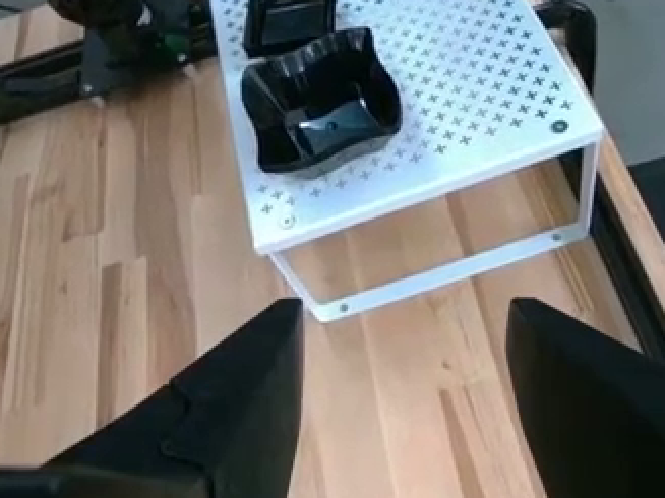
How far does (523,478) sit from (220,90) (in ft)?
1.50

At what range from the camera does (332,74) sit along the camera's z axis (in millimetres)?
420

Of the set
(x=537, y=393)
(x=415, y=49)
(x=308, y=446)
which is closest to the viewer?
(x=537, y=393)

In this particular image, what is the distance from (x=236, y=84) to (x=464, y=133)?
0.17 metres

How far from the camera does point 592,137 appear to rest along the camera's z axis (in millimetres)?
378

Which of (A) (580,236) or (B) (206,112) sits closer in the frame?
(A) (580,236)

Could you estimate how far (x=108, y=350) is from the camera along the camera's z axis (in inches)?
21.99

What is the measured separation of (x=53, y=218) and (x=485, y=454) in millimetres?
455

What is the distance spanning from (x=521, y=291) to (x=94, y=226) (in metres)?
0.39

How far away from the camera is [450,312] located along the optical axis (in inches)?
19.43

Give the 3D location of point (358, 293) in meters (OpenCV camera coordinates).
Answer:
(0.021, 0.034, 0.518)

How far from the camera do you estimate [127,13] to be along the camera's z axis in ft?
2.14

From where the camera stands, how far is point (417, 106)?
417 millimetres

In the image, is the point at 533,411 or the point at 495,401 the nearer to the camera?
the point at 533,411

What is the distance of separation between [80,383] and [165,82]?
32.2 cm

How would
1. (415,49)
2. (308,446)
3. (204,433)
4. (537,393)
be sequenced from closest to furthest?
(204,433)
(537,393)
(415,49)
(308,446)

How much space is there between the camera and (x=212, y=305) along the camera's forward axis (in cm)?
55.1

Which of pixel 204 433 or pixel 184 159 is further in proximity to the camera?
pixel 184 159

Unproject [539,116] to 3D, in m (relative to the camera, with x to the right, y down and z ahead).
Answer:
(0.126, -0.080, 0.391)

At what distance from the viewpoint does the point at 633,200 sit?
1.598 ft

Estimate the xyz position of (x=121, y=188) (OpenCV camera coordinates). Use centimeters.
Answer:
(-20.4, -6.0, 64.1)

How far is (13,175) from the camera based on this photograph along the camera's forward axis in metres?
0.69

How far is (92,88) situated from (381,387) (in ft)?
1.46
